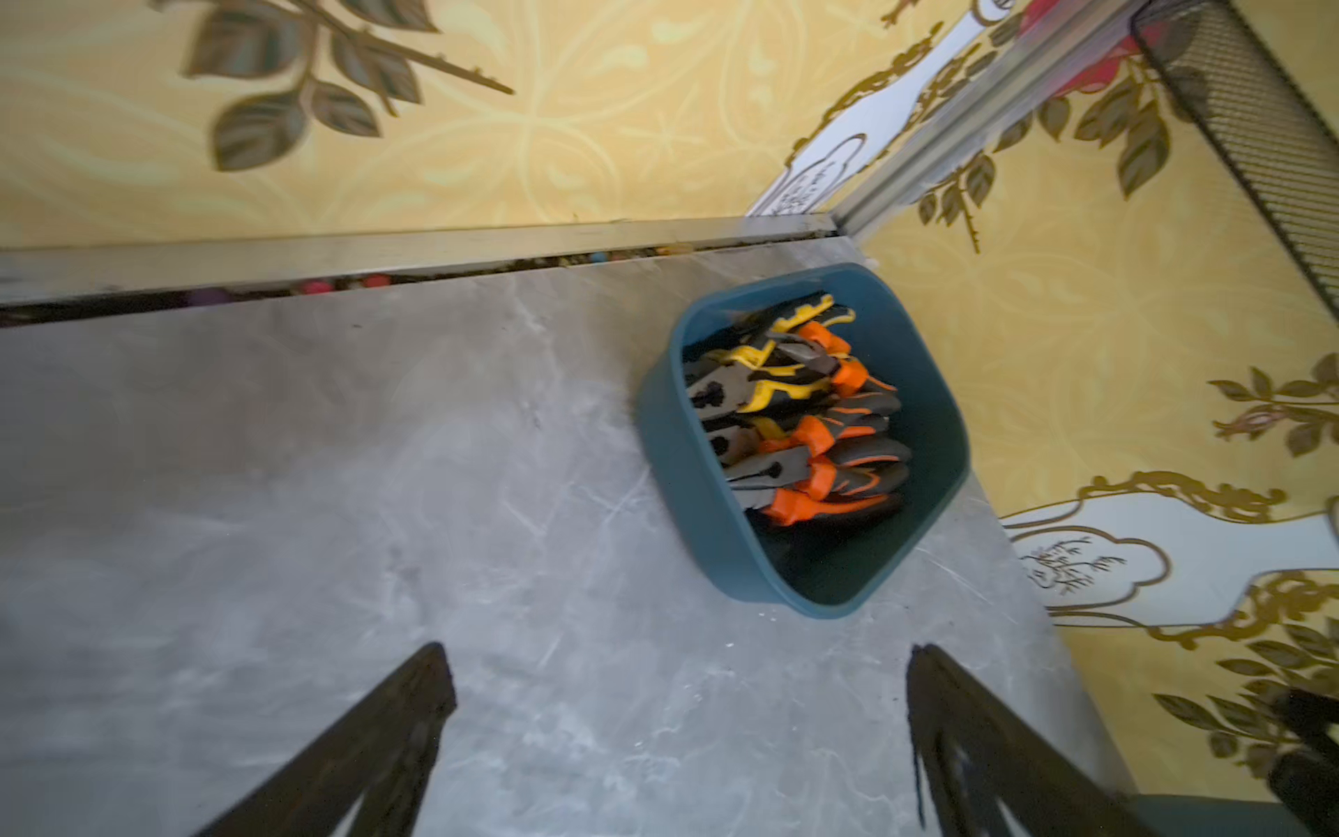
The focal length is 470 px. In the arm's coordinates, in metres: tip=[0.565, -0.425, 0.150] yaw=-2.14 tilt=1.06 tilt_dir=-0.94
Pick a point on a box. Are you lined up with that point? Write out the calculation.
Box: pixel (667, 463)
Where the gripper would land if lowered vertically: (502, 670)
Gap right in the image ≈ 0.066 m
Gap up in the image ≈ 0.091 m
Image right, in the arm's axes = (cos(yaw), sin(yaw)) = (cos(-2.14), sin(-2.14)) = (-0.539, -0.842)
Image up, in the arm's axes = (-sin(yaw), cos(yaw)) = (0.842, -0.539)
Move = gap right × image right + gap up × image up = 0.066 × (-0.539, -0.842) + 0.091 × (0.842, -0.539) = (0.041, -0.105) m
Target = tip + move = (0.565, -0.425) + (0.041, -0.105) = (0.606, -0.530) m
Length of the move = √(0.041² + (-0.105)²) = 0.113 m
Lined up (within 0.02 m)? 0.113 ≥ 0.02, so no
